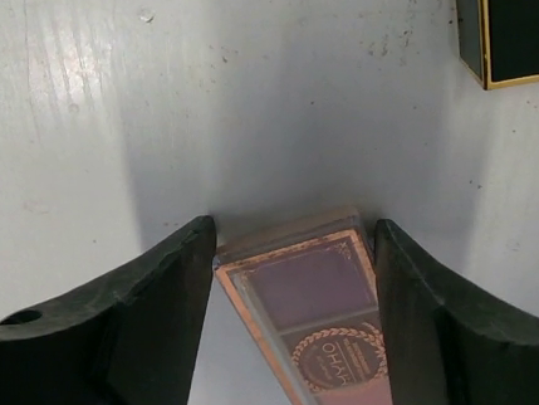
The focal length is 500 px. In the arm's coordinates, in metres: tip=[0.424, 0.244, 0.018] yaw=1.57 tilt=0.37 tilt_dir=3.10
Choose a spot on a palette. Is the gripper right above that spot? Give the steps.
Palette: at (297, 282)
Spot straight below the gripper: (293, 229)
Offset right in the picture ≈ 0.001 m
Offset up in the picture ≈ -0.017 m
Picture right, in the arm's axes = (cos(yaw), sin(yaw)) = (cos(1.57), sin(1.57)) = (0.001, 1.000)
Picture up, in the arm's axes = (-sin(yaw), cos(yaw)) = (-1.000, 0.001)
Move = offset right × picture right + offset up × picture up = 0.001 × (0.001, 1.000) + (-0.017) × (-1.000, 0.001) = (0.017, 0.001) m
New position = tip + move = (0.424, 0.244) + (0.017, 0.001) = (0.441, 0.245) m
Distance to move = √(0.017² + 0.001²) = 0.017 m
Lined up (within 0.02 m)? 0.017 < 0.02, so yes
